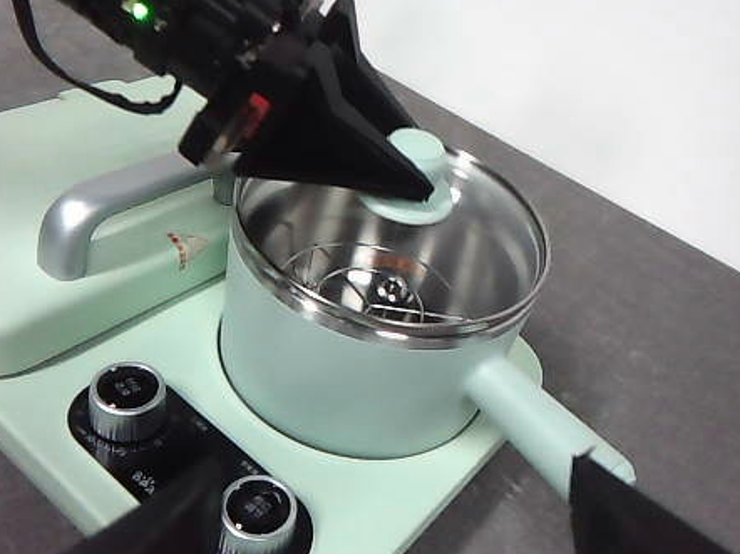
- how far forward along the tool axis is the pot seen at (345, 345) relative to the finger tips
Report lengths in inches.
- 7.6 inches
- Estimate how far the pot sits to the left or right of the gripper tips. Report lengths in inches.
- left 0.9 inches
